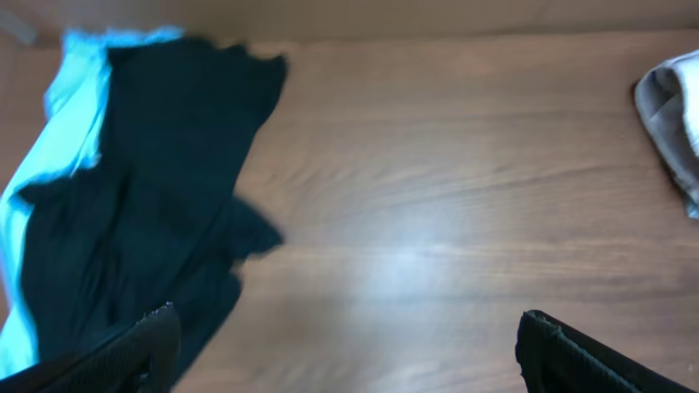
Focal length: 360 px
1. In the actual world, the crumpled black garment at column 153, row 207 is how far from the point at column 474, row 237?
46.9 cm.
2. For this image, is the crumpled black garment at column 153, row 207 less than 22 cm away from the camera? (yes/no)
No.
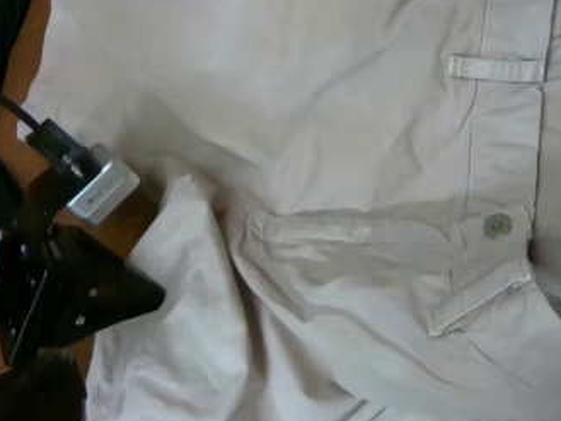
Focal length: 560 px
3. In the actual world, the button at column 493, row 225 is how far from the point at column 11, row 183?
48.8 cm.
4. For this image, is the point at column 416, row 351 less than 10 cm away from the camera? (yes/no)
No.
